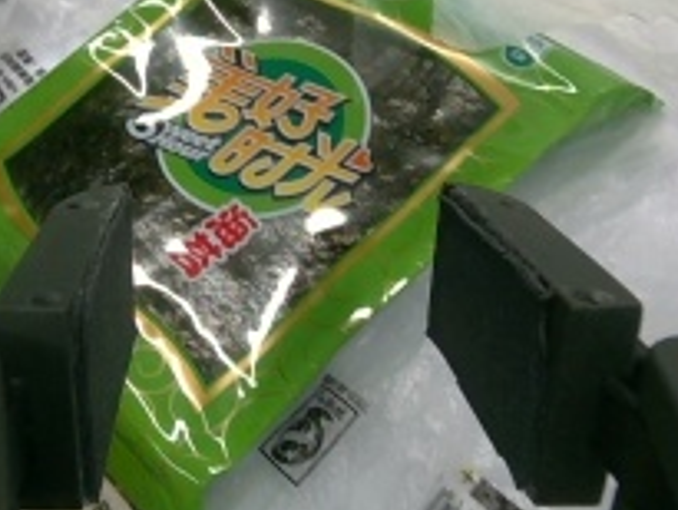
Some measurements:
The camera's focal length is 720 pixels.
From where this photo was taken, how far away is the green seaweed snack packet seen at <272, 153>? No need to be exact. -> approximately 16 centimetres
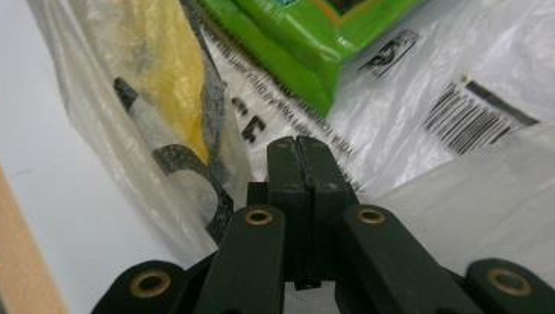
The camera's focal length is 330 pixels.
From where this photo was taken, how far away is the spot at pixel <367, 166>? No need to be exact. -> approximately 11 centimetres
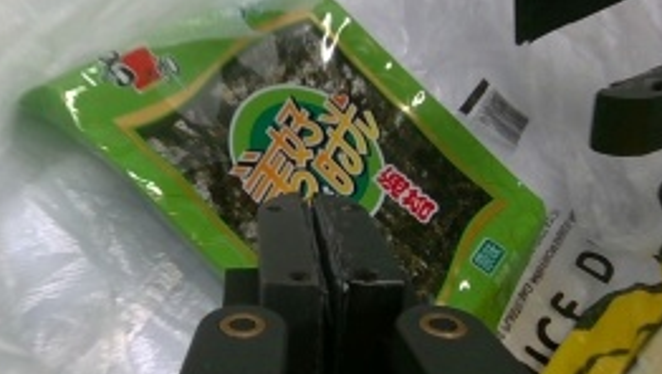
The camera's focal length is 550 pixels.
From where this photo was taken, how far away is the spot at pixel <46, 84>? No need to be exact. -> approximately 13 centimetres
